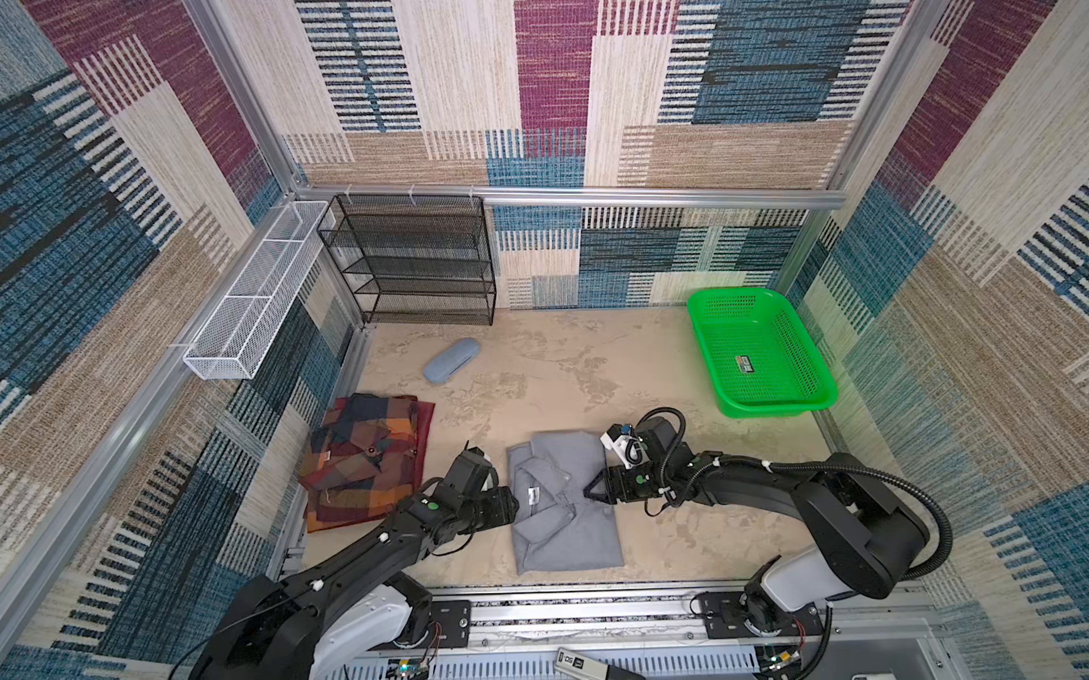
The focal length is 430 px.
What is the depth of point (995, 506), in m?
0.65
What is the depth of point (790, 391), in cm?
105.3
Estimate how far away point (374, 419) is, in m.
0.93
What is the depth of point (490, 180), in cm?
96.3
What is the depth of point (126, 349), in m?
0.58
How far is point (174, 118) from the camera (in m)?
0.66
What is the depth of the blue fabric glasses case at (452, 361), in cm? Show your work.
Real span ≈ 17.6 cm
Endpoints: (426, 382), (477, 340)
Span in pixels = √((477 - 426)² + (382 - 340)²) = 66 px
Distance = focal length · real span / span in pixels = 430 · 17.6 / 66 = 114.7 cm
